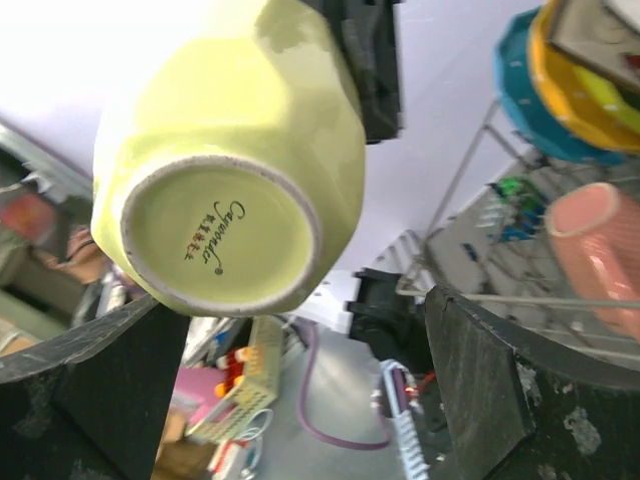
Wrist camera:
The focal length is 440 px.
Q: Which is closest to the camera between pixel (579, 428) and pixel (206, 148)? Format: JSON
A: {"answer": "pixel (579, 428)"}
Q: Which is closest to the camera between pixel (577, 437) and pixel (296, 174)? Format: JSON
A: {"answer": "pixel (577, 437)"}
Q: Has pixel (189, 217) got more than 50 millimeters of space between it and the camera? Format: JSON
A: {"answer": true}
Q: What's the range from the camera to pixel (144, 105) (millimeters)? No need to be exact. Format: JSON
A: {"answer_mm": 94}
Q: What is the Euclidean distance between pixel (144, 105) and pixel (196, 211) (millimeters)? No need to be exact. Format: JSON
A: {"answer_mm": 25}
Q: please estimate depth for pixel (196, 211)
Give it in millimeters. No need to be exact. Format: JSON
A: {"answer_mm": 98}
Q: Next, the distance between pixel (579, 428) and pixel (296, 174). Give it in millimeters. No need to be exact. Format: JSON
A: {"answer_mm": 67}
